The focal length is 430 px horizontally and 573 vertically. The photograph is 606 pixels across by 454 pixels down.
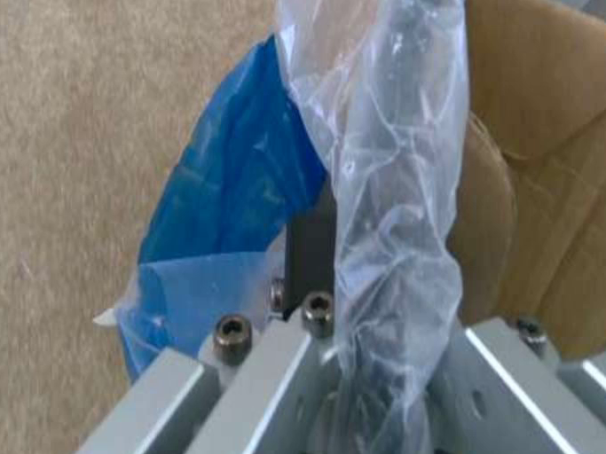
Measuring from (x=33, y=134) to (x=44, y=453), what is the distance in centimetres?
21.8

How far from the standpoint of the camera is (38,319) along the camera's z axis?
0.367m

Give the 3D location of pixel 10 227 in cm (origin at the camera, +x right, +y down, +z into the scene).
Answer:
(-26.1, 0.0, 38.4)

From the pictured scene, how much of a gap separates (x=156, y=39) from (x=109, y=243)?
0.177m

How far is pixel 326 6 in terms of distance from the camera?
0.125 m

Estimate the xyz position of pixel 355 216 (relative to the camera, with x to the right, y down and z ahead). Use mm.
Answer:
(12, -2, 99)

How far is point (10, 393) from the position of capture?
0.349 meters

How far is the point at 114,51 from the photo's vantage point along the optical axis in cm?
44.8

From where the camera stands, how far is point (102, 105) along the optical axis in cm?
42.9

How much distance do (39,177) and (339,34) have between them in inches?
14.85

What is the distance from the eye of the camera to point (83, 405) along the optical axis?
0.356 metres

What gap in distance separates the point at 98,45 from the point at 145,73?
5.4cm

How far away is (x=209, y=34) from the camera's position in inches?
18.61

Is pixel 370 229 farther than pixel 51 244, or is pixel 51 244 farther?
pixel 51 244

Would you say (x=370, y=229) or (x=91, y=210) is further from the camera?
(x=91, y=210)

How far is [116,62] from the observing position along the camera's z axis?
17.51 inches

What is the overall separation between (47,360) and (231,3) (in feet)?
1.083

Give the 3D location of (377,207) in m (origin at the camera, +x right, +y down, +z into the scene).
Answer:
(0.017, -0.003, 0.099)

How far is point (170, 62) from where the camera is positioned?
1.493 feet

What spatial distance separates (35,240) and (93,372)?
0.105 meters
